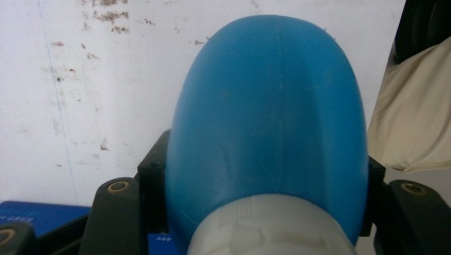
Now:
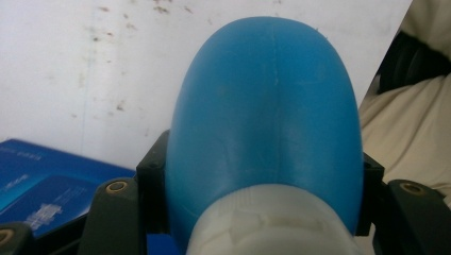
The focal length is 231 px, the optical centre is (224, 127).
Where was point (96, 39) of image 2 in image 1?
[59, 79]
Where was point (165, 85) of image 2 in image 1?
[145, 112]
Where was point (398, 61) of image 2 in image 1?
[414, 20]
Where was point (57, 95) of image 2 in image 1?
[36, 147]
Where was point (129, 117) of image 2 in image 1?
[115, 155]
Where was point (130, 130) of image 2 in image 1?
[120, 168]
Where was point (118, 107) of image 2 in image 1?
[102, 147]
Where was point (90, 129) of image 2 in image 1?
[79, 175]
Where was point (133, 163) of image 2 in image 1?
hidden
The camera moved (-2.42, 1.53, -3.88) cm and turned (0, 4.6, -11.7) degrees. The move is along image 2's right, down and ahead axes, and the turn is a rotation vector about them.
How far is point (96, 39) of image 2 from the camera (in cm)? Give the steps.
Match in image 1: (59, 79)
Lens distortion: small
Corrected for the turn = (59, 79) rotated by (0, -4.6, 11.7) degrees = (44, 40)
Parallax in x = 44 - 96 = -52 px
Pixels from centre = 44 - 224 = -180 px
Depth = (focal length · move right - pixels from centre · move ahead) / parallax = (231 · (-2.42) - (-180) · (-3.88)) / (-52) = (-559.02 - 698.4) / (-52) = -1257.42 / (-52) = 24.2 cm
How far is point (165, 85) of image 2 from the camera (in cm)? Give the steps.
Match in image 1: (145, 112)
Lens distortion: small
Corrected for the turn = (145, 112) rotated by (0, -4.6, 11.7) degrees = (129, 93)
Parallax in x = 129 - 165 = -36 px
Pixels from centre = 129 - 224 = -95 px
Depth = (focal length · move right - pixels from centre · move ahead) / parallax = (231 · (-2.42) - (-95) · (-3.88)) / (-36) = (-559.02 - 368.6) / (-36) = -927.62 / (-36) = 25.8 cm
